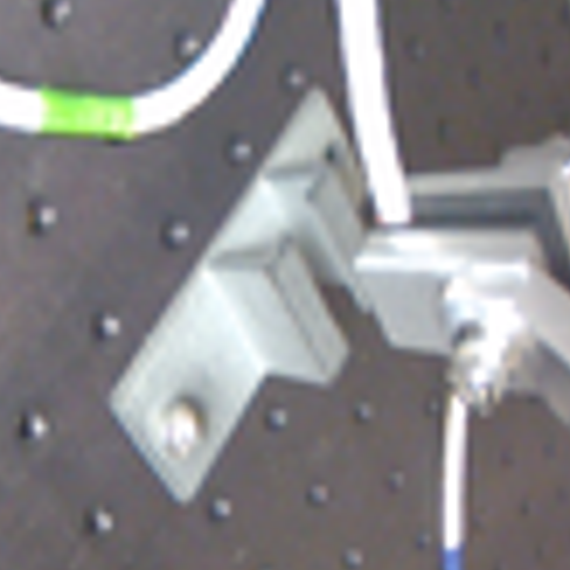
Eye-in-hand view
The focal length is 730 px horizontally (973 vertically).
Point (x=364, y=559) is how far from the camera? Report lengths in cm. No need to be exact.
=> The depth is 22 centimeters.
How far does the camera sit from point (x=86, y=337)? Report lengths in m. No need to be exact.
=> About 0.16 meters from the camera.
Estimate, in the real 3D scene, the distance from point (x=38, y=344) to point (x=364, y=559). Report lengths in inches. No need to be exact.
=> The distance is about 5 inches.
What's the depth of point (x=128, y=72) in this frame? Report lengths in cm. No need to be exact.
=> The depth is 16 centimeters.
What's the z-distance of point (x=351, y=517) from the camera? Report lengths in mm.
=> The camera is 218 millimeters from point (x=351, y=517).
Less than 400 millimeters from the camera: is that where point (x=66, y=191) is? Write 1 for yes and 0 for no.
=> 1
